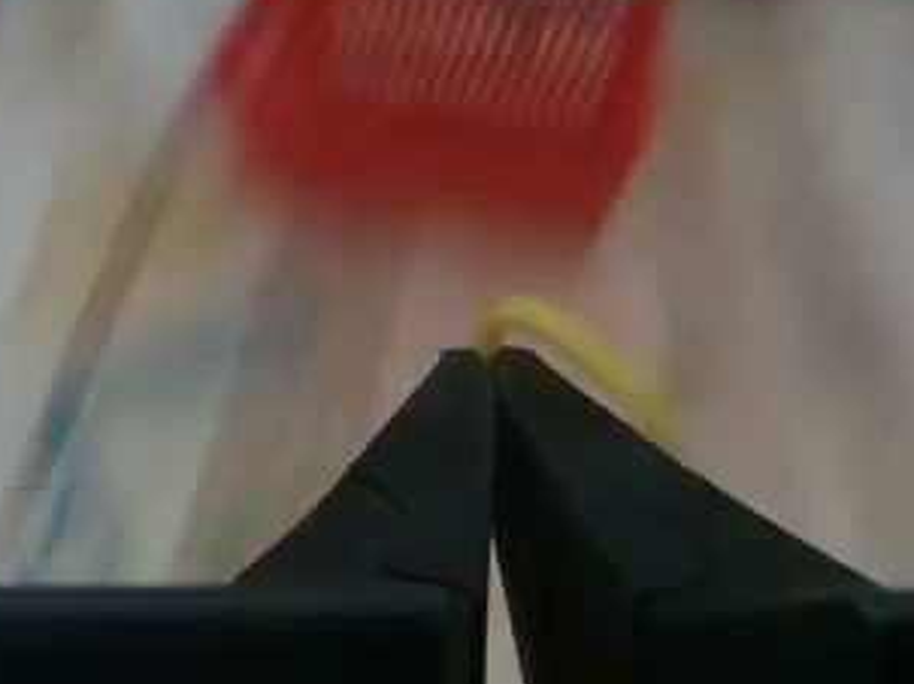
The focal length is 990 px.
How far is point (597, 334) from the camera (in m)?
0.325
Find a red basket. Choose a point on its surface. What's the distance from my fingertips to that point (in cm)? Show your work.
Where the fingertips would meet: at (491, 386), depth ≈ 10.9 cm
Red basket: at (434, 59), depth ≈ 40.7 cm
Forward = object depth - fingertip depth = 40.7 - 10.9 = 29.8 cm
Right of the fingertips ≈ 0.5 cm
Down from the fingertips ≈ -8.5 cm
Distance = √(forward² + right² + down²) = √(29.8² + 0.5² + (-8.5)²) = 31.0 cm
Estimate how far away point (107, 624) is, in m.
0.035
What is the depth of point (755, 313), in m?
0.331
